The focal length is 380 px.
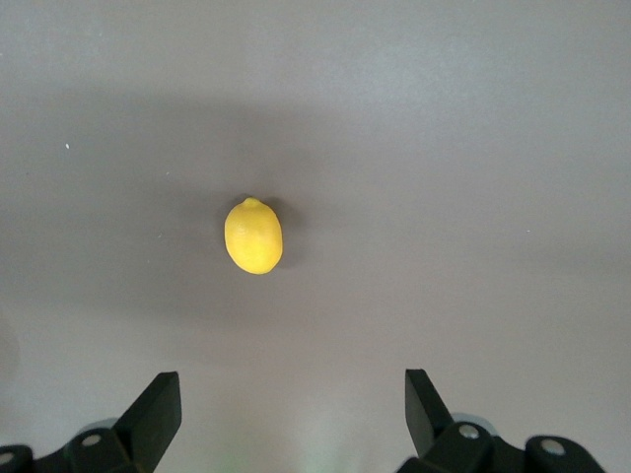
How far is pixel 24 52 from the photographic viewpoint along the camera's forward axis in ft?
1.339

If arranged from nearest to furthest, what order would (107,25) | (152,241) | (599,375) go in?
(107,25) < (152,241) < (599,375)

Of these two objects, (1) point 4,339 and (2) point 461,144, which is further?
(1) point 4,339

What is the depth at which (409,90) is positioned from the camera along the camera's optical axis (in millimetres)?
411

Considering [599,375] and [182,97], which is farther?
[599,375]

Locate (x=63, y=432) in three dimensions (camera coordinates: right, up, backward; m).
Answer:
(-0.403, -0.308, -0.599)

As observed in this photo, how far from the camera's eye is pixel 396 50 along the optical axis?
39.8cm

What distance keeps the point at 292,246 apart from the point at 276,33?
0.240 meters

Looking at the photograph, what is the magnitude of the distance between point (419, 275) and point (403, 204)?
0.097 metres

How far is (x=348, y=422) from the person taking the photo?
1.889 ft

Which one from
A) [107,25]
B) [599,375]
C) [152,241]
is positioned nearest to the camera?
[107,25]

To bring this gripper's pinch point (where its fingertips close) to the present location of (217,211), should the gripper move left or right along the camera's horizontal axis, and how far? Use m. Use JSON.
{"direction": "left", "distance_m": 0.112}

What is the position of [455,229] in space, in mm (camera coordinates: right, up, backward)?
(167, 11, -465)

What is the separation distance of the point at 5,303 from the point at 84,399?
7.15 inches

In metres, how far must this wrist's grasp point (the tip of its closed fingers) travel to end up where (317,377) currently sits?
0.410

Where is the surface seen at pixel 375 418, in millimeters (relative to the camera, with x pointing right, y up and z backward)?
(86, -272, -572)

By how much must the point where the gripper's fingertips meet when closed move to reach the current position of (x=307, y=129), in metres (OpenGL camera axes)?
(-0.001, 0.182, -0.265)

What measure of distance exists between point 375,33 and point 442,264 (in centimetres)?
27.9

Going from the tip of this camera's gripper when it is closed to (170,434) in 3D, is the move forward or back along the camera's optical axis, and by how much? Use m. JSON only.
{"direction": "back", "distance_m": 0.025}

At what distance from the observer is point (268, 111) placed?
423mm

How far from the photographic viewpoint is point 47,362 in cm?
55.1

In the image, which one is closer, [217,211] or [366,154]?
[366,154]

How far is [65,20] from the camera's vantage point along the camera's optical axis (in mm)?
396

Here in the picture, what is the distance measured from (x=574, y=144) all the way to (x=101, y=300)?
0.618 meters

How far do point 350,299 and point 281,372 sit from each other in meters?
0.155

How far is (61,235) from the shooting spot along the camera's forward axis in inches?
18.94

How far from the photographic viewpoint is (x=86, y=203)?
466mm
